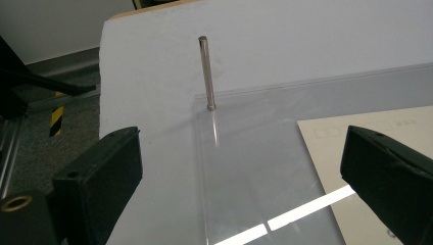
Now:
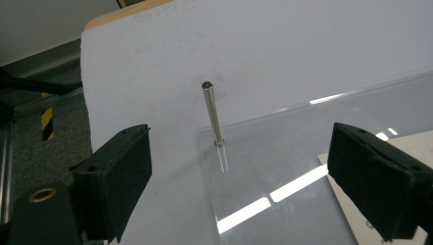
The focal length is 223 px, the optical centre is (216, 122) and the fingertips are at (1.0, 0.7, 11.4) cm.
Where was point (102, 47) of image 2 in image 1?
[120, 33]
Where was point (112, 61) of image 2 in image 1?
[127, 44]
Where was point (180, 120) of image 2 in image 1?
[179, 90]
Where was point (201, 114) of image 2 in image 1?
[199, 86]
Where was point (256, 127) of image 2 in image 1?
[247, 98]
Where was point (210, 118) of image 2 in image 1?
[204, 76]
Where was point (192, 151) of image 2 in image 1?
[187, 114]
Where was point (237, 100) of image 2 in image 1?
[233, 77]
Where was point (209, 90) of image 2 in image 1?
[204, 42]
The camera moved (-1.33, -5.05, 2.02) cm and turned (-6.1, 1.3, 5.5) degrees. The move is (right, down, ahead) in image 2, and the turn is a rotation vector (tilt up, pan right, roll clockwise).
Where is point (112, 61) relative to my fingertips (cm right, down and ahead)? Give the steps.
In image 1: (127, 44)
Lens distortion: small
Without the rotation = (127, 44) rotated by (6.1, -1.3, -5.5) degrees = (108, 25)
Shift in y = 25 - 61 = -36 px
Pixels from centre = 25 - 122 = -97 px
Depth = (focal length · move down - pixels from centre · move ahead) / shift = (223 · (-5.05) - (-97) · 2.02) / (-36) = (-1126.15 - (-195.94)) / (-36) = -930.21 / (-36) = 25.8 cm
Right of the camera ≈ -12.2 cm
Down from the camera ≈ -7.2 cm
From the fingertips = (right, down, depth) - fingertips = (-12.2, -7.2, 25.8) - (1.0, 0.7, 11.4) = (-13.2, -7.9, 14.4) cm
Would the fingertips close on that exact spot? no
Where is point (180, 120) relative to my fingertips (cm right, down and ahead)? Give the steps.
In image 1: (179, 90)
Lens distortion: small
Without the rotation = (179, 90) rotated by (6.1, -1.3, -5.5) degrees = (169, 69)
Shift in y = 69 - 120 = -51 px
Pixels from centre = 69 - 122 = -53 px
Depth = (focal length · move down - pixels from centre · move ahead) / shift = (223 · (-5.05) - (-53) · 2.02) / (-51) = (-1126.15 - (-107.06)) / (-51) = -1019.09 / (-51) = 20.0 cm
Right of the camera = (x - centre x) · depth / focal length = (180 - 216) · 20.0 / 223 = -3.2 cm
Down from the camera = (y - centre y) · depth / focal length = (120 - 122) · 20.0 / 223 = -0.2 cm
From the fingertips = (right, down, depth) - fingertips = (-3.2, -0.2, 20.0) - (1.0, 0.7, 11.4) = (-4.2, -0.9, 8.6) cm
Would the fingertips close on that exact spot? no
